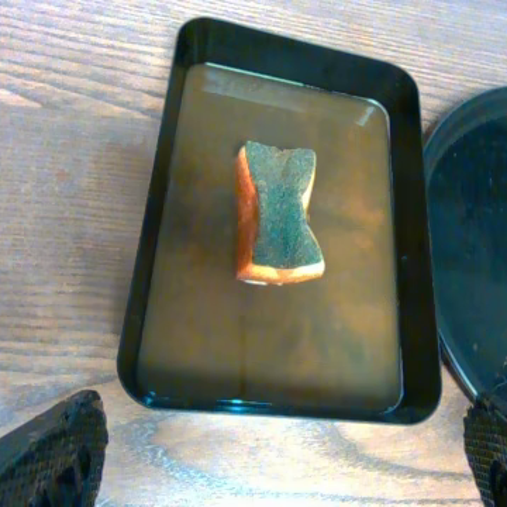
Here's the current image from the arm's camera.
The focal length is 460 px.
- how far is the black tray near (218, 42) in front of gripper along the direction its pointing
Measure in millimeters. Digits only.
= 312
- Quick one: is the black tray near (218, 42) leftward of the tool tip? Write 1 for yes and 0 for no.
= 1
